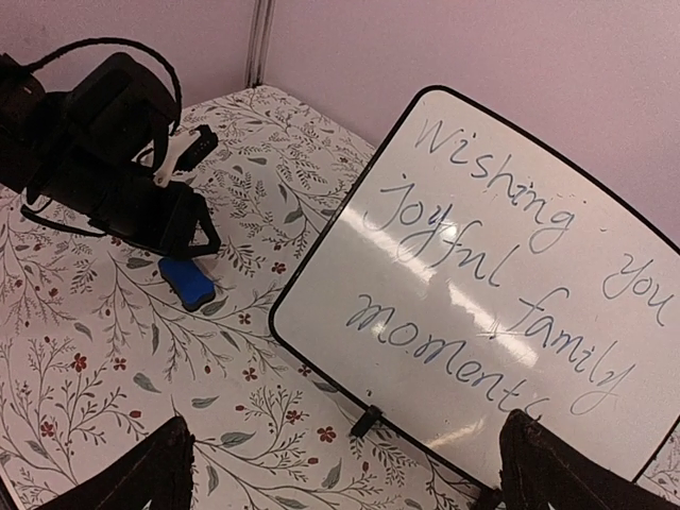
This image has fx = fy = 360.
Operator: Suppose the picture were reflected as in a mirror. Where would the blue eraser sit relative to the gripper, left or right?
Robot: Right
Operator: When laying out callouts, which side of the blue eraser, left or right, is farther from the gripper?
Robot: Left
